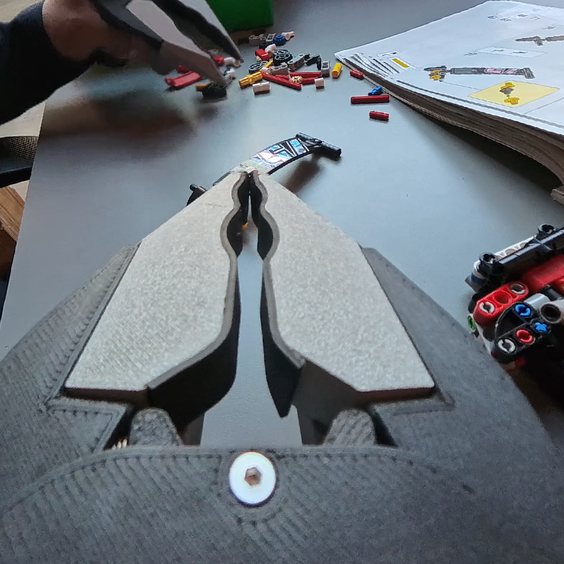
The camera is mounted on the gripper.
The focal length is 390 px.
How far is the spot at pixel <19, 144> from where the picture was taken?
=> Estimated at 38.1 centimeters.
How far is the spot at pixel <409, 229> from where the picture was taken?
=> Estimated at 22.8 centimeters.
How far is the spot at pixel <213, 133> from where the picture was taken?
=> Estimated at 31.9 centimeters.
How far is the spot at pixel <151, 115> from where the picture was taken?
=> Estimated at 35.3 centimeters.
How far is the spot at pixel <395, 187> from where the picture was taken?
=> Estimated at 24.9 centimeters.
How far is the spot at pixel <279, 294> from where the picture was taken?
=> Estimated at 8.5 centimeters.
